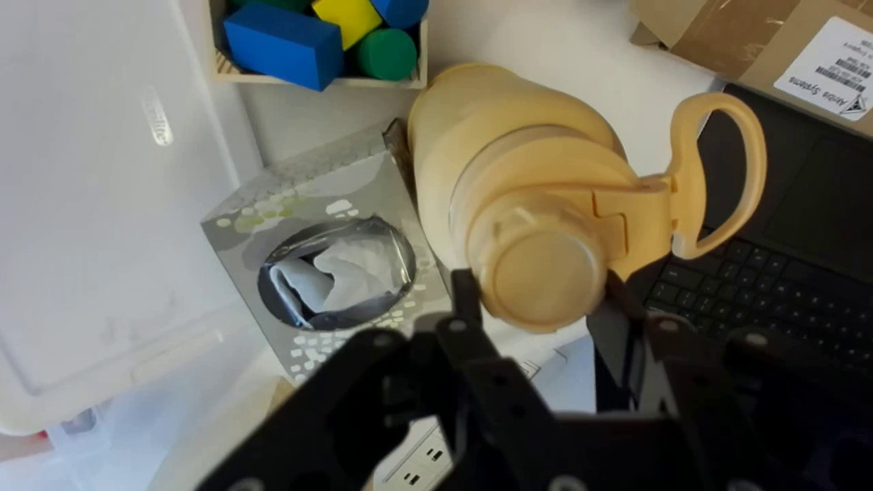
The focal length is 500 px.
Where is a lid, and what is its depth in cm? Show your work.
Position in the image: (535, 249)
Edge pixels: (514, 192), (560, 326)
Size in pixels = √((560 - 514)² + (326 - 192)²) = 142 px
Actual size ≈ 4.4 cm
Depth = focal length × actual size / size in pixels = 500 × 4.4 / 142 = 15.5 cm
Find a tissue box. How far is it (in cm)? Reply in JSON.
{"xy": [335, 189], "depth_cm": 26.5}
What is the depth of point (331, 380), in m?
0.10
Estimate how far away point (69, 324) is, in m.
0.32
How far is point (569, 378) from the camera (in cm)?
48.0
